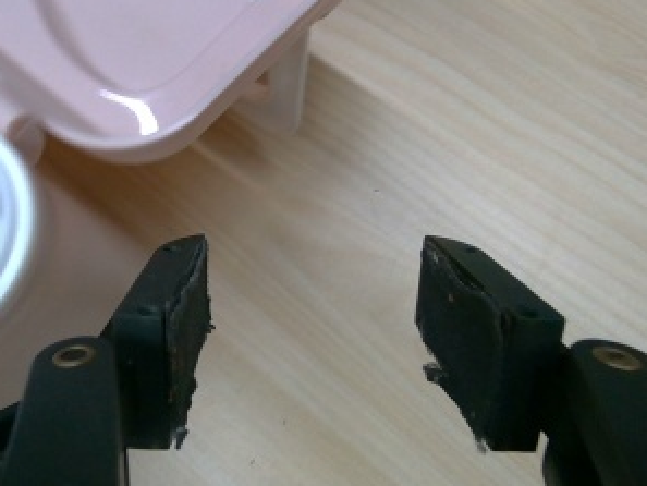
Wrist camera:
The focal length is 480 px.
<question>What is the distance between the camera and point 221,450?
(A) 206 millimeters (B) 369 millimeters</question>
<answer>A</answer>
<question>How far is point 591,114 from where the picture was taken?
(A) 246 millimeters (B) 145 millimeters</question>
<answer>A</answer>
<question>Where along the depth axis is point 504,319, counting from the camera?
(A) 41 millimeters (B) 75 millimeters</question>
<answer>B</answer>
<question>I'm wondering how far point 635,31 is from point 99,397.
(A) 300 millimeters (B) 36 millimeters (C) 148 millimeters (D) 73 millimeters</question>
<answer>A</answer>
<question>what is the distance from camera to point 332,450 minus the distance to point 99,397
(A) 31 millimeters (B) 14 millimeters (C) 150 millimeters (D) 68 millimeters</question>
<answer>C</answer>
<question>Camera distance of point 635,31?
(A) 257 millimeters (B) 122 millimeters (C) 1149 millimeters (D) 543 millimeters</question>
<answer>A</answer>
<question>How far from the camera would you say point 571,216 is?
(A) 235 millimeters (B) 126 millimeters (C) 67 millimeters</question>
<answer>A</answer>
